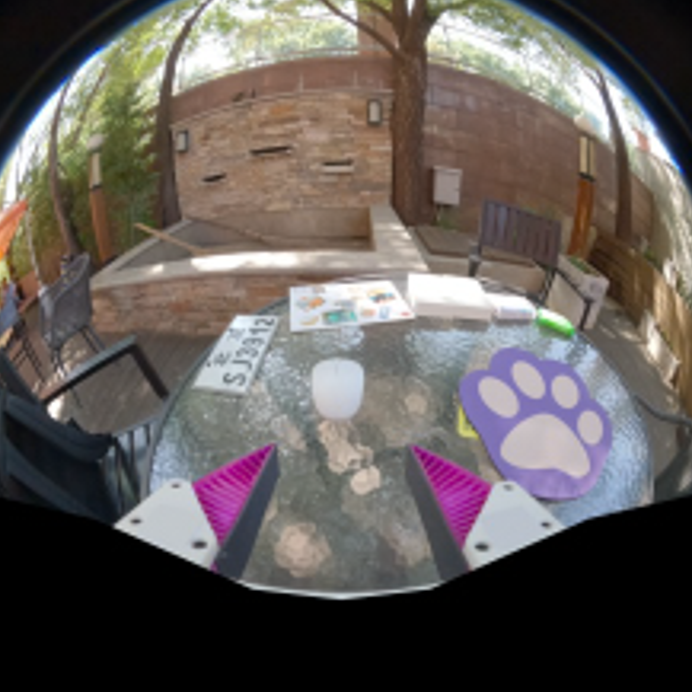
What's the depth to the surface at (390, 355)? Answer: ~0.40 meters
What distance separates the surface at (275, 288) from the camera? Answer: ~1.43 meters
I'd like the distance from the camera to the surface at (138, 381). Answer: ~1.33 meters
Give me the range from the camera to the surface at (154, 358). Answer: ~1.49 meters
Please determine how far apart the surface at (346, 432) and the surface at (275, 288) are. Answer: ~1.26 meters
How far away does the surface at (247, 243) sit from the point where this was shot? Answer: ~2.97 meters
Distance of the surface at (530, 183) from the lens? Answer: ~2.53 meters
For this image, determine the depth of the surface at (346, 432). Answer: ~0.29 meters
